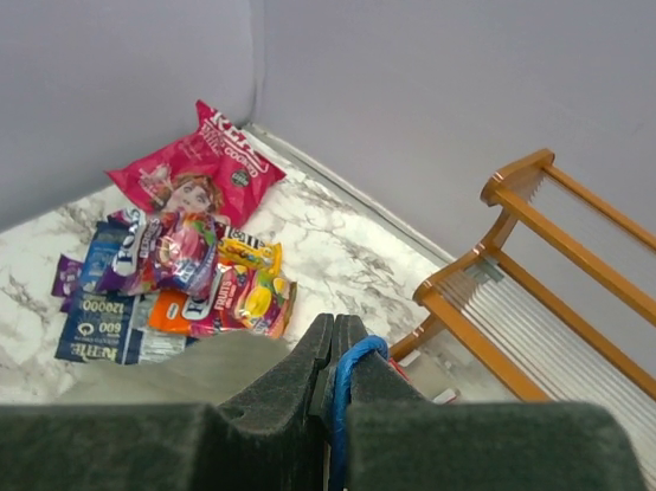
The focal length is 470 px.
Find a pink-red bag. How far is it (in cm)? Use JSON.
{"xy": [208, 170], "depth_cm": 71.8}
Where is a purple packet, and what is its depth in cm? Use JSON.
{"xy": [69, 269], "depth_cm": 59.8}
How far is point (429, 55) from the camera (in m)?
0.64
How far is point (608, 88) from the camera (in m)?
0.52
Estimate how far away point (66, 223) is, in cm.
68.8
